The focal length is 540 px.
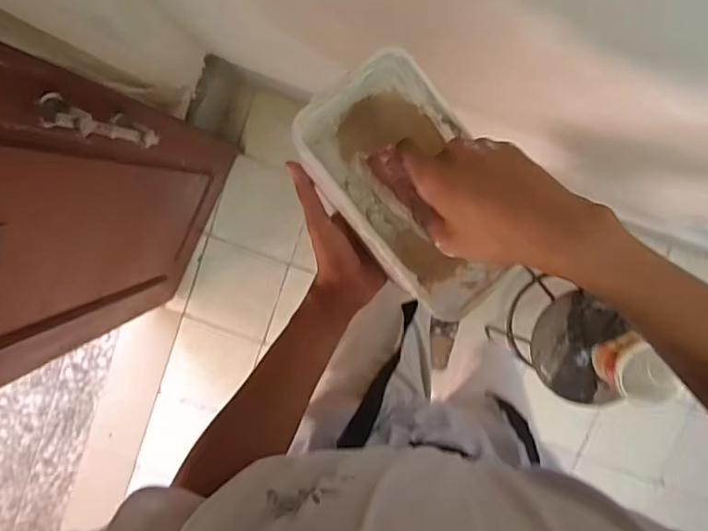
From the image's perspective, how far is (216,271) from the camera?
74.87 inches

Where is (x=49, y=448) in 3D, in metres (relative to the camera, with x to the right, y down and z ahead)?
(-1.141, 0.684, 2.014)

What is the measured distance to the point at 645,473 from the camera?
1.728 meters

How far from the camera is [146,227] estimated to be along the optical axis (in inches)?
54.38

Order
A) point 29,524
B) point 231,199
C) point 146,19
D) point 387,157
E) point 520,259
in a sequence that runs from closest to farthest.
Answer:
point 520,259
point 387,157
point 146,19
point 231,199
point 29,524

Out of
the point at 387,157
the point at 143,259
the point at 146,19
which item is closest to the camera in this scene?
the point at 387,157

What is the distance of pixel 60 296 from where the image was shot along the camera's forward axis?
1.095 meters

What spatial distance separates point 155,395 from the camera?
1915mm

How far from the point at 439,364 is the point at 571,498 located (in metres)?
1.089

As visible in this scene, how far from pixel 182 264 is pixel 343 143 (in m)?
1.345

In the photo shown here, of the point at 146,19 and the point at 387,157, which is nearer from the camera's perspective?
the point at 387,157

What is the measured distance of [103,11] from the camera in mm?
985

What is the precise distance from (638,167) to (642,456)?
1.116m

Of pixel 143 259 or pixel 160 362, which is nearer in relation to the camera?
pixel 143 259

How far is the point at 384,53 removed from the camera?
399 mm

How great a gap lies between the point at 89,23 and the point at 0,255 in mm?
450

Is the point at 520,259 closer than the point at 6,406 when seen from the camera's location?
Yes

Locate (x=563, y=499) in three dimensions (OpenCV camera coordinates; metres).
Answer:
(0.113, 0.126, 0.288)

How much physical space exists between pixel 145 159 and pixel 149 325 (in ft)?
2.953

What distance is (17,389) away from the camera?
196.1 cm

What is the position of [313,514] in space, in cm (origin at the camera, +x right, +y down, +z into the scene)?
(-2.1, 12.7, 27.4)

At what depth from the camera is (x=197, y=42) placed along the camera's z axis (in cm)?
132.9

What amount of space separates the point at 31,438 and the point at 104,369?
1.418ft
